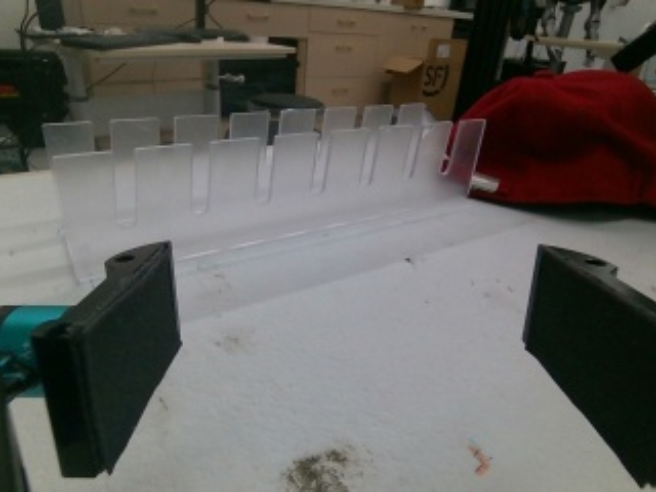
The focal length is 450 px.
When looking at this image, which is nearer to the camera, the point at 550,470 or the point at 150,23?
the point at 550,470

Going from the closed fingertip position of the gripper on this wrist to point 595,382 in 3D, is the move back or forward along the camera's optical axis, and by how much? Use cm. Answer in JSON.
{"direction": "back", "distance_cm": 3.2}

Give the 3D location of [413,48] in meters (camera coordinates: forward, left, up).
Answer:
(3.195, -0.604, 1.412)

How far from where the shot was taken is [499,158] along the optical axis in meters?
0.38

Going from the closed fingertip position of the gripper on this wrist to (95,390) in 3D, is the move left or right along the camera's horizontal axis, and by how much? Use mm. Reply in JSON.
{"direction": "left", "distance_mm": 39}

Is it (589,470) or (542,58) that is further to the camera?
(542,58)

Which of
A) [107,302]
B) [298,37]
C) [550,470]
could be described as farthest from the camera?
[298,37]

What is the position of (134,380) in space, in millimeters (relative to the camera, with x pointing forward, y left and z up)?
(77, 34, -24)

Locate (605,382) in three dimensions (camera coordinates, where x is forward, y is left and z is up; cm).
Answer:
(7.9, -4.8, -2.4)

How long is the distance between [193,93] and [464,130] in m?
1.78

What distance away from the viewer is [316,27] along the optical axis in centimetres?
277.0

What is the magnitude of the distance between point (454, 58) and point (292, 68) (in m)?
1.10

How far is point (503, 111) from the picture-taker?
37.4 cm

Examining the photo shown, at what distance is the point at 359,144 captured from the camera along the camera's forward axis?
288 millimetres

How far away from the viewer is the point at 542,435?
6.62 inches

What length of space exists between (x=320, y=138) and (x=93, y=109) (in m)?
1.65

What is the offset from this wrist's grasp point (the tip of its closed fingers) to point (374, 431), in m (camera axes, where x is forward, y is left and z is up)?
(0.049, -0.012, -0.060)

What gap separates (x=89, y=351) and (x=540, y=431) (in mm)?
166

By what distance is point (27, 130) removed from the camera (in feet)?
7.66

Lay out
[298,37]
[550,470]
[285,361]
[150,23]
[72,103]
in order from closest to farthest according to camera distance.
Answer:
[550,470], [285,361], [72,103], [150,23], [298,37]

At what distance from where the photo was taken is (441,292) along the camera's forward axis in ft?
0.82

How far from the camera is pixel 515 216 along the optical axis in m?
0.36

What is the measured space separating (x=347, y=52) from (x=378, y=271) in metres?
3.00

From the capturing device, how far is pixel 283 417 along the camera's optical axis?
16.5 centimetres

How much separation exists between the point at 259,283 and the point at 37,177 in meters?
0.24

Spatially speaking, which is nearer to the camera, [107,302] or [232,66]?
[107,302]

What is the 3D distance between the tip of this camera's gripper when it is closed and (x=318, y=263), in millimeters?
151
